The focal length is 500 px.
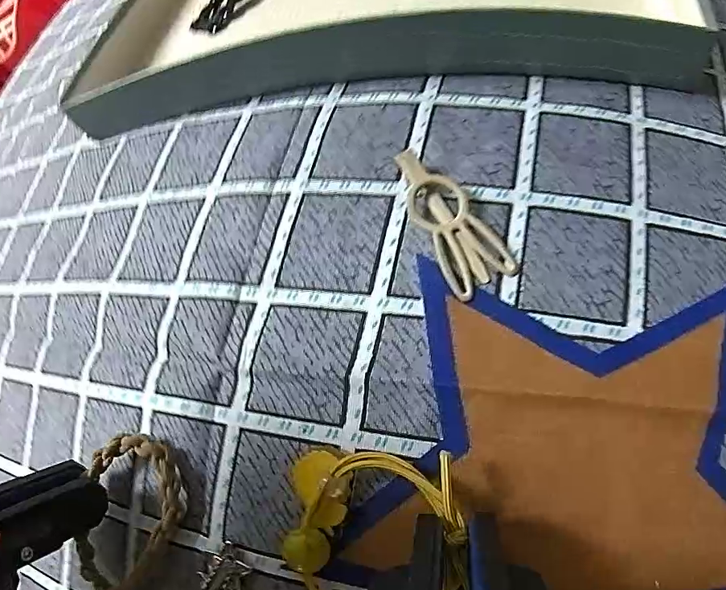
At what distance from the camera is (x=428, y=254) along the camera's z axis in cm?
16.7

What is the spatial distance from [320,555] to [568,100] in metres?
0.187

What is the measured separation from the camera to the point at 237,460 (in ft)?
0.522

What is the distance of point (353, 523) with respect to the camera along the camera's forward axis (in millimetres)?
132

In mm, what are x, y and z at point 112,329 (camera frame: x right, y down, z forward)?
(-109, 9, 197)

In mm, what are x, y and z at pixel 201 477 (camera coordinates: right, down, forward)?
(-59, 61, 161)

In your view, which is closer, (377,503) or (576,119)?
(377,503)

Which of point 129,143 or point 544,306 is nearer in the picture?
point 544,306

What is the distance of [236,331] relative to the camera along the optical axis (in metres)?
0.176

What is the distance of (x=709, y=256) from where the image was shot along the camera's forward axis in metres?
0.141

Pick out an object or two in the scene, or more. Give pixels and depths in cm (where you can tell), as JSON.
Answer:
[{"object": "yellow cord bracelet", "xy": [342, 501]}, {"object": "grey-walled tray", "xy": [399, 58], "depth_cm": 18.6}, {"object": "pale beige hair clip", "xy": [454, 228], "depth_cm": 16.7}]

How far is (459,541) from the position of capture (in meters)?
0.112

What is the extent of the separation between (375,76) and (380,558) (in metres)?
0.185

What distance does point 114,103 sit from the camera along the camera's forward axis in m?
0.216

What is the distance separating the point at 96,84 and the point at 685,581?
0.354 meters

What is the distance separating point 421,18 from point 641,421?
0.523 ft

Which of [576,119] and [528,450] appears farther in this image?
[576,119]

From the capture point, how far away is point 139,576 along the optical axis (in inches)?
5.86
